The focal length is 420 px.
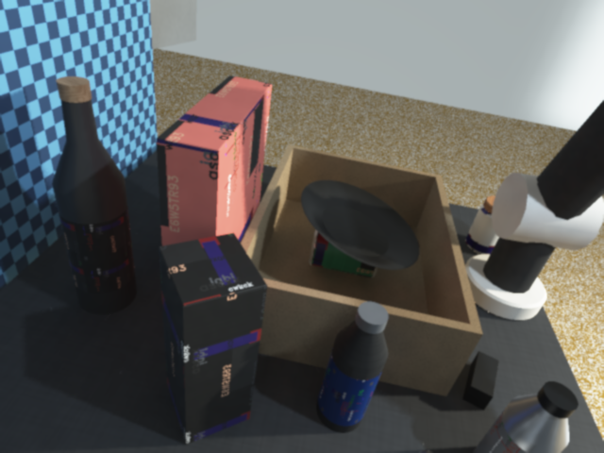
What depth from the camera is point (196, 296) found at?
1.091 ft

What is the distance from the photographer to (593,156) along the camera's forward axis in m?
0.501

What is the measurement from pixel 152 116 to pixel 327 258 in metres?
0.571

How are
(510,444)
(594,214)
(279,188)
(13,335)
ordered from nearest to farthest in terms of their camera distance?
(510,444)
(13,335)
(594,214)
(279,188)

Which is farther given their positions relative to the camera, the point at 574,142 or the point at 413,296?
the point at 413,296

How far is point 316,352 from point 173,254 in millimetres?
248

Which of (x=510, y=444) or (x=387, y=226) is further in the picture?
(x=387, y=226)

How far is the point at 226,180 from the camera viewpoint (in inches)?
15.84

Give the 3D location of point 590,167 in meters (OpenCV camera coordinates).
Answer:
(0.352, -0.072, 0.510)

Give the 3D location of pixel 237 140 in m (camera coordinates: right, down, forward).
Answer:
(-0.064, -0.086, 0.413)

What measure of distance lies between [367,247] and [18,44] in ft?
1.784

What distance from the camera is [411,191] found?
812 mm

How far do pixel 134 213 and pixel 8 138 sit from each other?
0.784 feet

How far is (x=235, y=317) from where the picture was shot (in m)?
0.360

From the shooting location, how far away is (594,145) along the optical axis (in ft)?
1.626

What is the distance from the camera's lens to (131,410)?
0.463 metres

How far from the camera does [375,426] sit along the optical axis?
0.489 m
